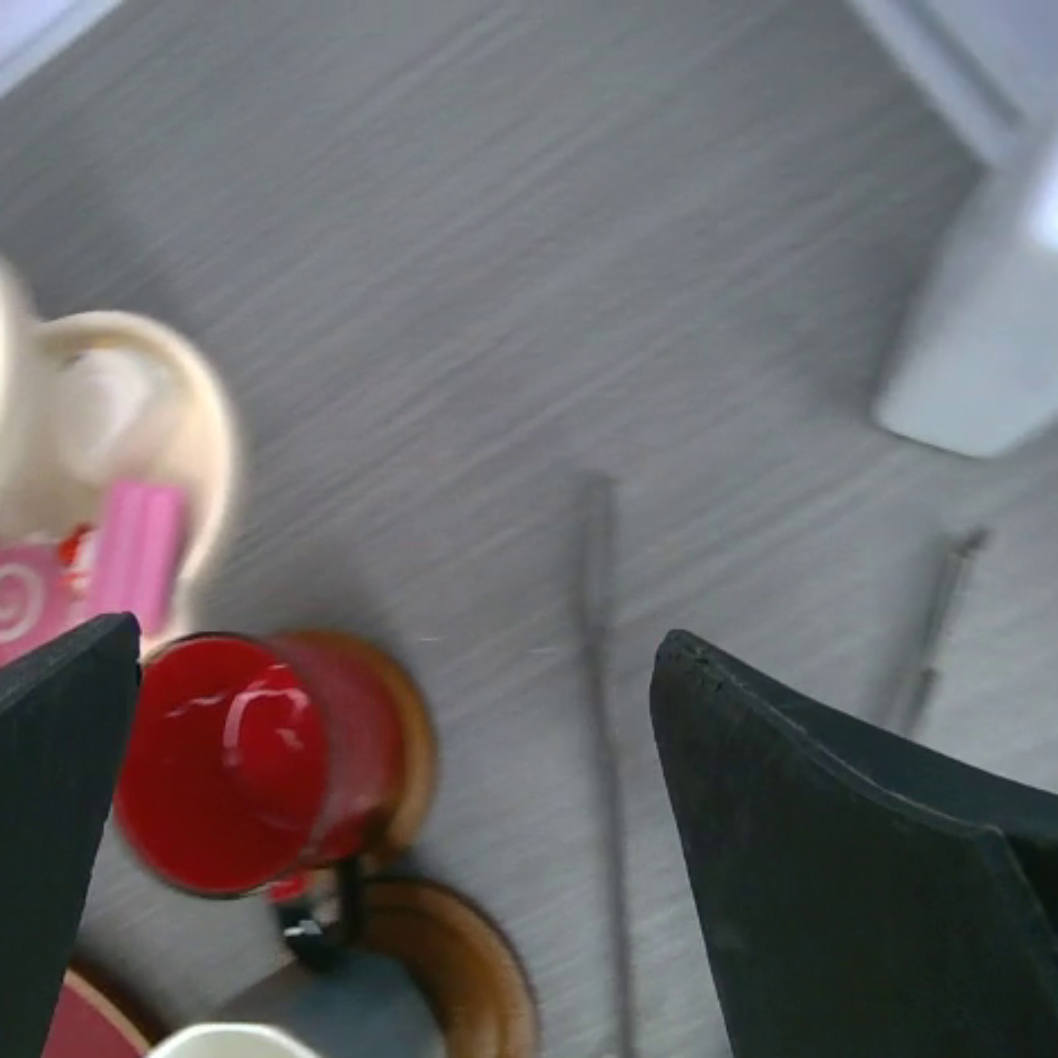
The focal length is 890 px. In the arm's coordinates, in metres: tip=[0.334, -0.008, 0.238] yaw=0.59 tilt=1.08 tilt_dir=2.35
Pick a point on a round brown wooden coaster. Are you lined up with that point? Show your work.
Round brown wooden coaster: at (454, 953)
Going straight down, the gripper lands at: (575, 677)
Offset right in the picture ≈ -0.048 m
Offset up in the picture ≈ -0.108 m
Picture right, in the arm's axes = (cos(yaw), sin(yaw)) = (cos(0.59), sin(0.59)) = (0.831, 0.556)
Picture up, in the arm's axes = (-sin(yaw), cos(yaw)) = (-0.556, 0.831)
Move = offset right * picture right + offset up * picture up = -0.048 * (0.831, 0.556) + (-0.108) * (-0.556, 0.831) = (0.020, -0.116) m
New position = tip + move = (0.334, -0.008) + (0.020, -0.116) = (0.354, -0.124) m
Length of the move = sqrt(0.020^2 + (-0.116)^2) = 0.118 m
Lined up (within 0.02 m)? 0.118 >= 0.02, so no
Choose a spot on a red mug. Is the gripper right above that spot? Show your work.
Red mug: at (262, 756)
Going straight down, the gripper lands at: (575, 677)
Offset right in the picture ≈ -0.128 m
Offset up in the picture ≈ -0.033 m
Picture right, in the arm's axes = (cos(yaw), sin(yaw)) = (cos(0.59), sin(0.59)) = (0.831, 0.556)
Picture up, in the arm's axes = (-sin(yaw), cos(yaw)) = (-0.556, 0.831)
Move = offset right * picture right + offset up * picture up = -0.128 * (0.831, 0.556) + (-0.033) * (-0.556, 0.831) = (-0.088, -0.099) m
New position = tip + move = (0.334, -0.008) + (-0.088, -0.099) = (0.246, -0.107) m
Length of the move = sqrt((-0.088)^2 + (-0.099)^2) = 0.132 m
Lined up (within 0.02 m)? 0.132 >= 0.02, so no
